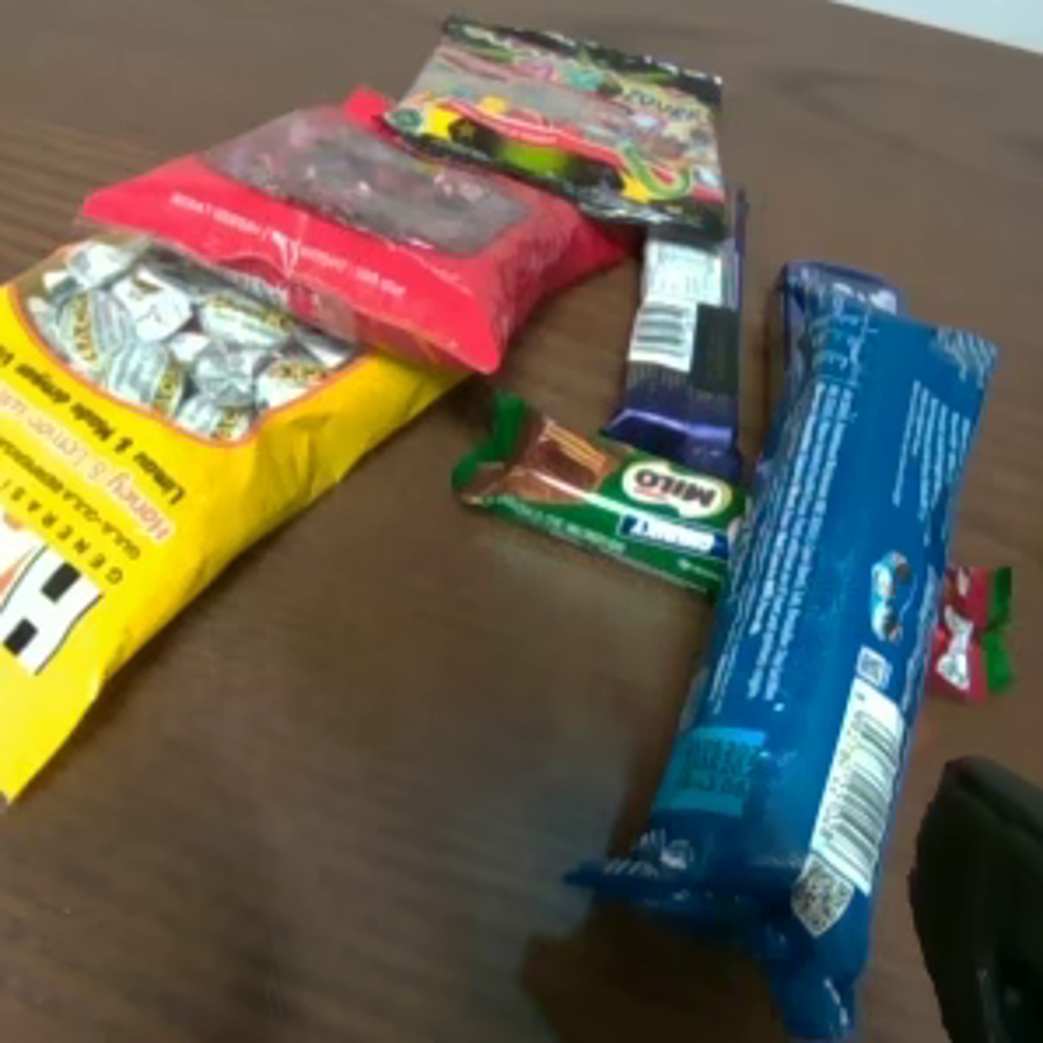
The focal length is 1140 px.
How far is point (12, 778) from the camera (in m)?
0.223
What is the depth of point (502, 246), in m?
0.298
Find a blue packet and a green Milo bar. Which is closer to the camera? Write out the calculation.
Blue packet: pixel (754, 855), depth ~ 20.0 cm
Green Milo bar: pixel (645, 512), depth ~ 28.2 cm
Comparison: 20.0 < 28.2
Closer: blue packet
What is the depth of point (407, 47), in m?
0.467
